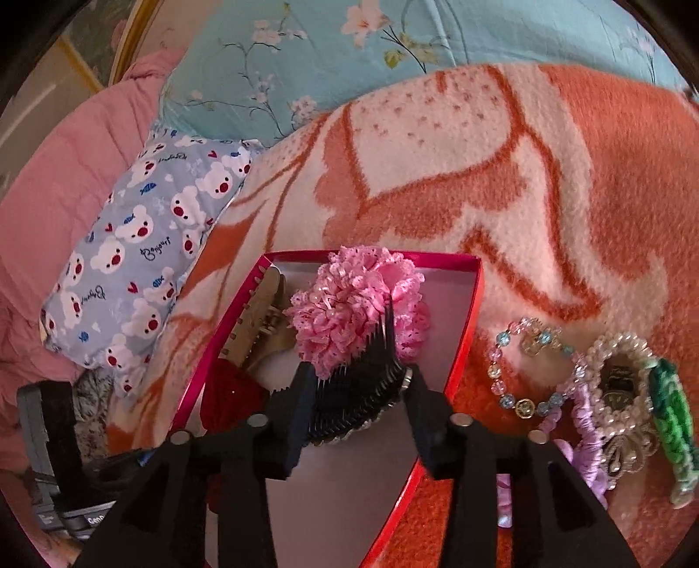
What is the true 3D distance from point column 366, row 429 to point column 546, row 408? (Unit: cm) 10.3cm or so.
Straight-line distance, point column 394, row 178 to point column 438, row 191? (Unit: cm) About 5.4cm, straight-line.
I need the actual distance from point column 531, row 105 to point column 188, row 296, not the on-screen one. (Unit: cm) That's roughly 52.9cm.
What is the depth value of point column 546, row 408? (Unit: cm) It's roughly 10.7cm from the lens.
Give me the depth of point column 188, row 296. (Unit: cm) Approximately 38.7cm.
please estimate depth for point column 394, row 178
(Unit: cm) Maybe 24.4cm.
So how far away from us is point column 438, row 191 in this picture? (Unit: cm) 21.1cm, roughly.
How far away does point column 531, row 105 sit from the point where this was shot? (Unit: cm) 16.4cm from the camera.
